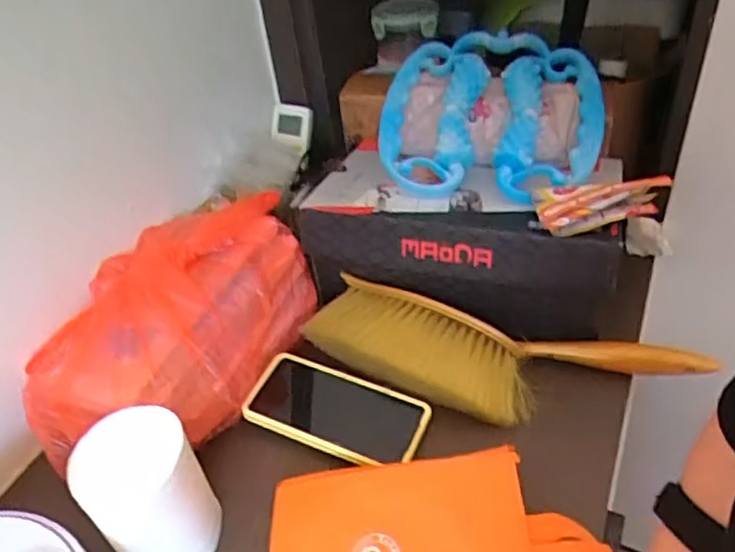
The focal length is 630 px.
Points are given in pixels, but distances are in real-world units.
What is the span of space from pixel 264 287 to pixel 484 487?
28.1 centimetres

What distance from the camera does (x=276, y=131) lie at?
2.756ft

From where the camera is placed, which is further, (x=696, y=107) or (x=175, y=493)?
(x=696, y=107)

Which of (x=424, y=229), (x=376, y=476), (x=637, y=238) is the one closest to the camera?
(x=376, y=476)

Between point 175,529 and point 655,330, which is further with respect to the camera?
point 655,330

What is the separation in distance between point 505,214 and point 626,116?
21.7 centimetres

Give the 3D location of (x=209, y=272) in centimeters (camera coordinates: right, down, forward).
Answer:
(-15.2, -0.4, 60.3)

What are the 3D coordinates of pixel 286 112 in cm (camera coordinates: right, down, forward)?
(-10.7, -21.6, 83.4)

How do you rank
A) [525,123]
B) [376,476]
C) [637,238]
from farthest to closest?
1. [637,238]
2. [525,123]
3. [376,476]

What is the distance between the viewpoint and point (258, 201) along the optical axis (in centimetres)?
67.3

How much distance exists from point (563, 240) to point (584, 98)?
0.663 ft

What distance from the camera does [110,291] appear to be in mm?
584

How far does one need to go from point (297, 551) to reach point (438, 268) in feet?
0.94

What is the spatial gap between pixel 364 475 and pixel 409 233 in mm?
229

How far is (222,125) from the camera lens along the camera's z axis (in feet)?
2.49

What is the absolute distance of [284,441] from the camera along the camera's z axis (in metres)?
0.59

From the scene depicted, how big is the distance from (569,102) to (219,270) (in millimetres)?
416

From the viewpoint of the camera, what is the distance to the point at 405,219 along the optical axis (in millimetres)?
623

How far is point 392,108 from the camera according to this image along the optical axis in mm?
720

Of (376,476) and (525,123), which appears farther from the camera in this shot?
(525,123)

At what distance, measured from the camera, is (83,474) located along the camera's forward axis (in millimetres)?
454

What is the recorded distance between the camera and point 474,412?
0.59 metres

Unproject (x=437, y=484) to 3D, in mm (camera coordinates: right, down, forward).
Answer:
(56, 167, 505)
